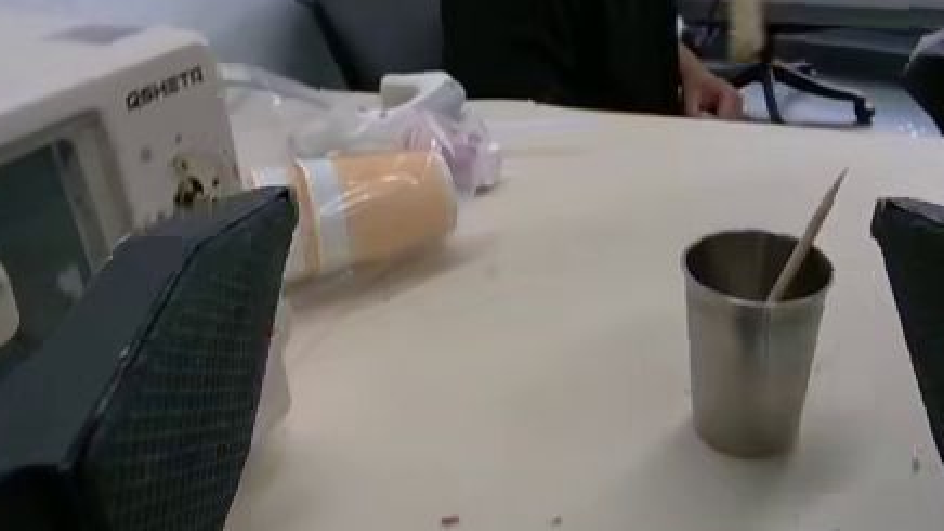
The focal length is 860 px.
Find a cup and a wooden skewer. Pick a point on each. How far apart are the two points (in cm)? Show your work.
Cup: pixel (752, 345), depth ≈ 34.4 cm
Wooden skewer: pixel (776, 295), depth ≈ 36.6 cm
Gap in the image plane ≈ 2.3 cm
Depth gap = 36.6 - 34.4 = 2.2 cm
Total distance = √(gap in the image plane² + depth gap²) = √(2.3² + 2.2²) = 3.2 cm
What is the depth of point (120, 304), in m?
0.069
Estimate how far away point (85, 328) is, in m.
0.067
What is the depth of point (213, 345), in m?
0.077
